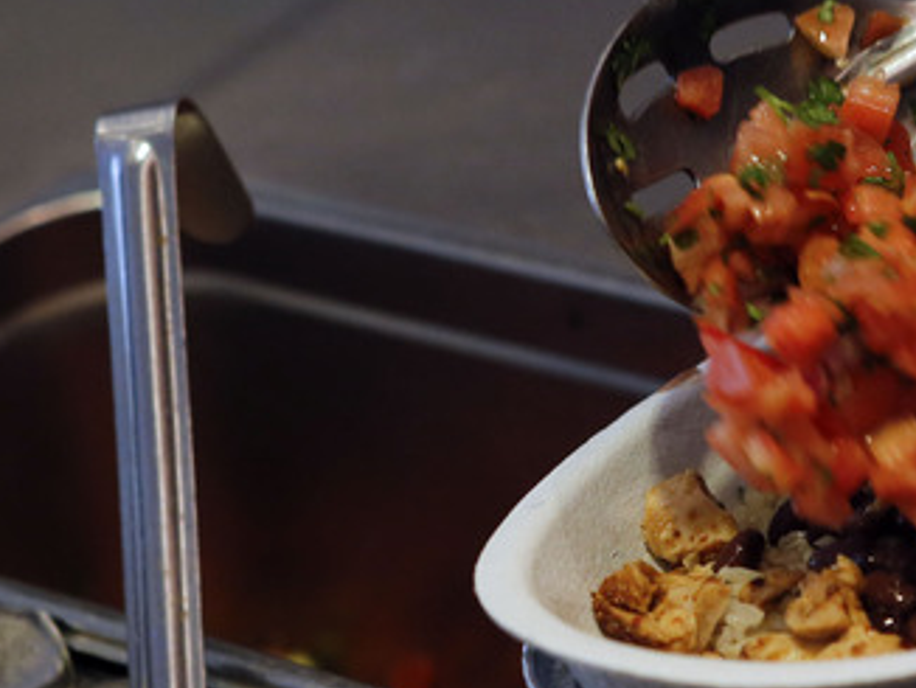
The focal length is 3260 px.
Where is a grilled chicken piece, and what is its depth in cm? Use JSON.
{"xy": [661, 607], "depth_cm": 65.0}
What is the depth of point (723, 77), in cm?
70.5
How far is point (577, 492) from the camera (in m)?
0.672
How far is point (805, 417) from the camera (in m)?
0.631
